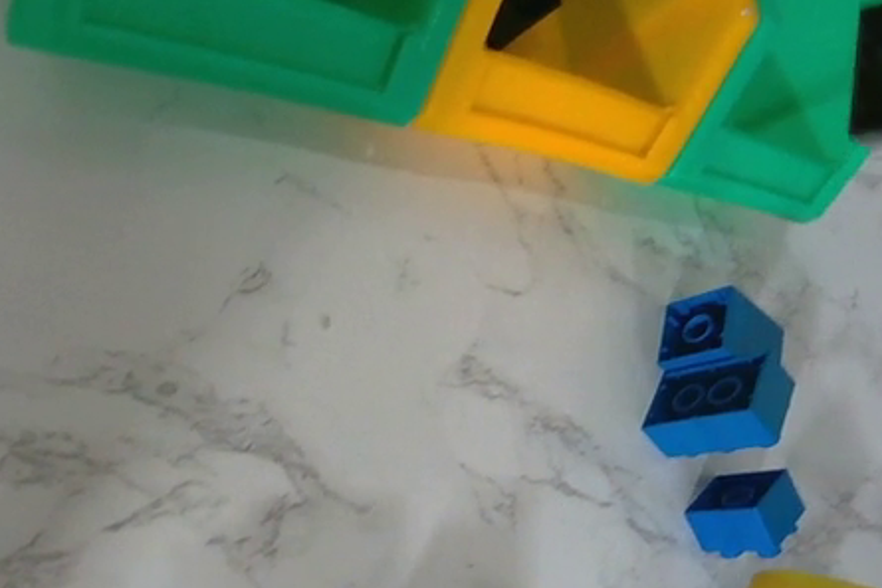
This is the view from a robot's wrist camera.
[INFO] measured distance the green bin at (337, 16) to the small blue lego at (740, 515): 237mm.
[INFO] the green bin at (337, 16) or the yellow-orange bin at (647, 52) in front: The green bin.
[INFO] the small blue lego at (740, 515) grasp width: 44mm.
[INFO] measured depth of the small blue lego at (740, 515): 300mm.
